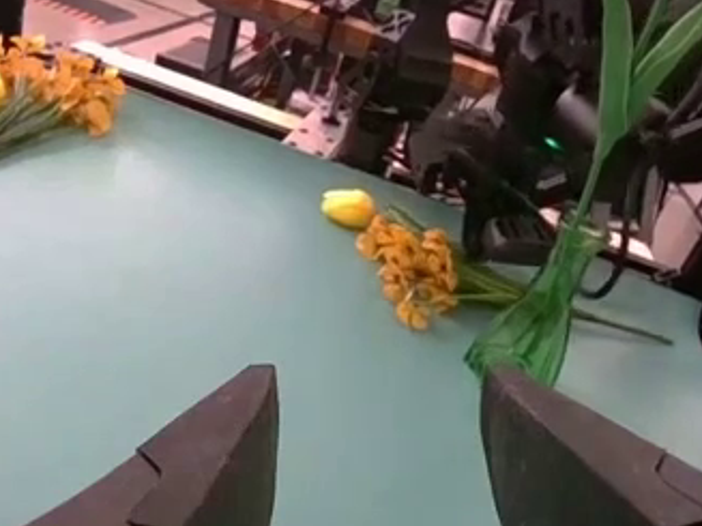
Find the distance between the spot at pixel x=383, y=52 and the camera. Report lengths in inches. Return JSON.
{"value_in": 25.9}

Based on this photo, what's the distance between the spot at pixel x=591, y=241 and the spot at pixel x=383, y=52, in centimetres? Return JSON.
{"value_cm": 30.1}

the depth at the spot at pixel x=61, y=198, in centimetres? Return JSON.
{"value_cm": 53.4}

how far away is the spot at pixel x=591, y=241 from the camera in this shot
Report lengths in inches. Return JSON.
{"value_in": 17.9}

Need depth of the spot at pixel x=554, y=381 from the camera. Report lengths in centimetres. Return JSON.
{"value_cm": 50.7}

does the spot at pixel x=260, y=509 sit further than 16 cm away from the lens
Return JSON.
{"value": false}

